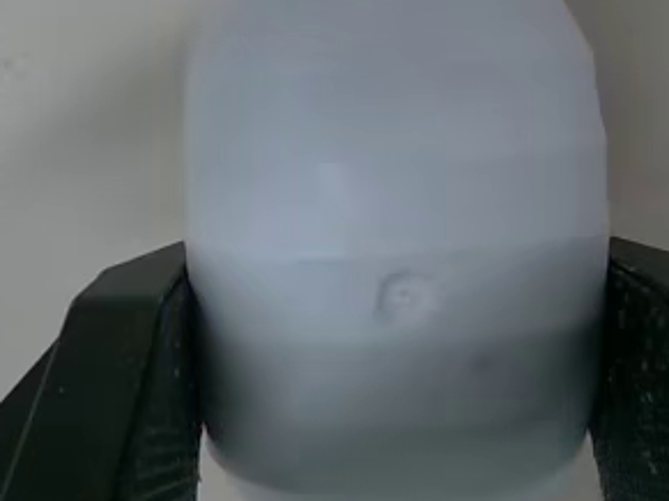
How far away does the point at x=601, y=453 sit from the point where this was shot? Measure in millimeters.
It's roughly 90 millimeters from the lens.

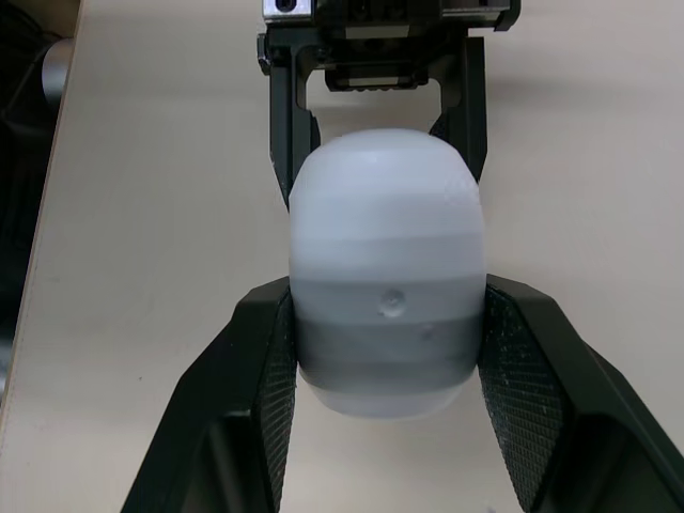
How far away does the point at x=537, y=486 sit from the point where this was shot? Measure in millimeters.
It's roughly 65 millimeters from the lens.

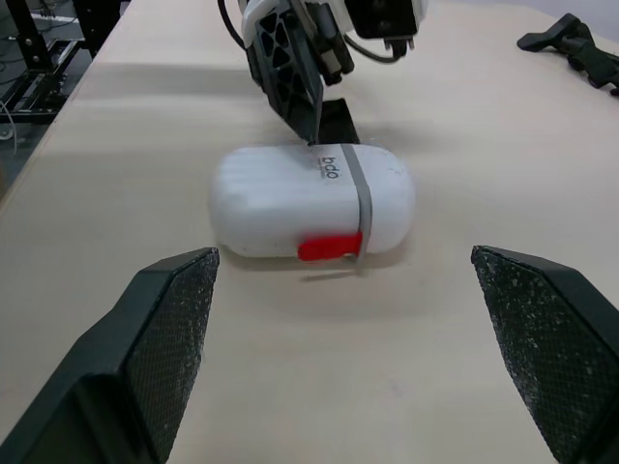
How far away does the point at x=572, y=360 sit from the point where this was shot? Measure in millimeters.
It's roughly 65 millimeters from the lens.

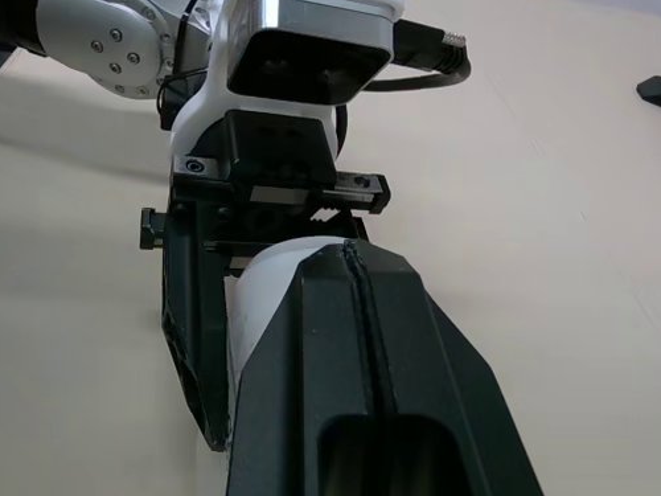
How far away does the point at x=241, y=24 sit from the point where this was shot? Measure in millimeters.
It's roughly 122 millimeters from the lens.

